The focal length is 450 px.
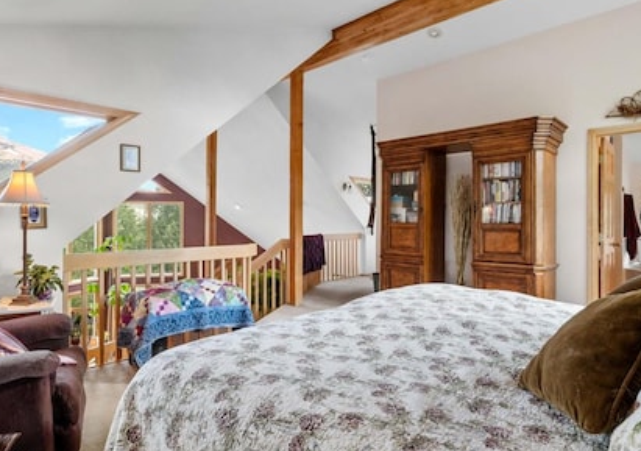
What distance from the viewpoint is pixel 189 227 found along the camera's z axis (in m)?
9.33

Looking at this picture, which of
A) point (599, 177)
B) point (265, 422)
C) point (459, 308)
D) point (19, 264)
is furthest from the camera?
point (599, 177)

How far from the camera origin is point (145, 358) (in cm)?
320

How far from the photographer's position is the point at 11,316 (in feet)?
9.00

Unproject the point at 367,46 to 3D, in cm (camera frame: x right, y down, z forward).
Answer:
(44, -167, 428)

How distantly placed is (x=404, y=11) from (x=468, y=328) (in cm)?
300

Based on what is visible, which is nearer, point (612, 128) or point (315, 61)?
point (612, 128)

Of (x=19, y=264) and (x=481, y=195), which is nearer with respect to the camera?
(x=19, y=264)

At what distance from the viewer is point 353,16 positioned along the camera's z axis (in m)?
4.11

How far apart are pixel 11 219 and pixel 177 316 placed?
1.31 m

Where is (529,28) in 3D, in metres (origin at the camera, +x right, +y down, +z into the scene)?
(1.83, -1.71, 4.01)

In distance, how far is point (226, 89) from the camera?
4.29 meters

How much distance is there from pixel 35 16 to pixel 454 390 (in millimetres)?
3374

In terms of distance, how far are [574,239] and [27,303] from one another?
4140mm

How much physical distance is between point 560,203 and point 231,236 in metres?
6.80

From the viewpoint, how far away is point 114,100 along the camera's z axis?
3600 millimetres

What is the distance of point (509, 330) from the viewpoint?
1627 mm

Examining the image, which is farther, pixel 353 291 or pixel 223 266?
pixel 353 291

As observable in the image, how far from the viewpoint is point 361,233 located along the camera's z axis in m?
7.76

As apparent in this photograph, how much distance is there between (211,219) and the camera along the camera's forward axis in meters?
5.37

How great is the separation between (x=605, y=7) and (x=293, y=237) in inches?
134

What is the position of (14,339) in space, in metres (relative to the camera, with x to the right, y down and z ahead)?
(-1.51, 0.57, 2.24)

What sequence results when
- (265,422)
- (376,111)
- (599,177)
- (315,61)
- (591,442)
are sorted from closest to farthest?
(591,442) < (265,422) < (599,177) < (315,61) < (376,111)
